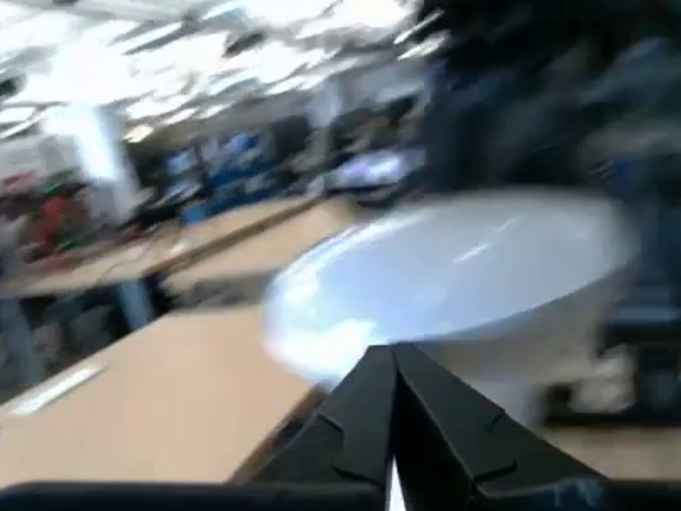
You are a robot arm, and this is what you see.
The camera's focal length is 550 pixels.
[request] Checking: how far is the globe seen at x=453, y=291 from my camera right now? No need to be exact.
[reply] Looks like 138 mm.
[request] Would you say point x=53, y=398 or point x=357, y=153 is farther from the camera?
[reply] Point x=53, y=398, it's more distant.
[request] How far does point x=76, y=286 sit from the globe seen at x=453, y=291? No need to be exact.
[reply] That's roughly 2546 mm.
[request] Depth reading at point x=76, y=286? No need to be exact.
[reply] It's 2391 mm away.
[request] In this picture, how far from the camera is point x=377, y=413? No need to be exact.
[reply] Somewhere near 73 mm.
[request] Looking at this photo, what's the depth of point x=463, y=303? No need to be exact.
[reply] Depth: 133 mm.
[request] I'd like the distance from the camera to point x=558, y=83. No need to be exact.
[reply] 223 mm from the camera.
